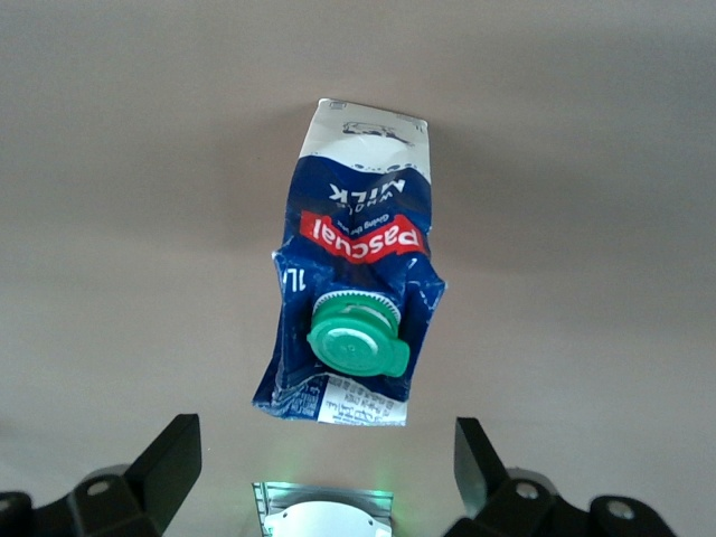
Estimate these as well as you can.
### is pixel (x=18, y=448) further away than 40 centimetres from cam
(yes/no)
Yes.

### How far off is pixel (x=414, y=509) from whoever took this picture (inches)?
23.8 inches.

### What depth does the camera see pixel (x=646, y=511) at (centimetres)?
9.5 centimetres.

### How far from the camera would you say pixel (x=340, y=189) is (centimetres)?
17.6 centimetres.

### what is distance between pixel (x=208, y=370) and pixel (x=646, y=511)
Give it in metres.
0.424 metres.

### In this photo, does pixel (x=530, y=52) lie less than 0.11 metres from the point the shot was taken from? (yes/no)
No.

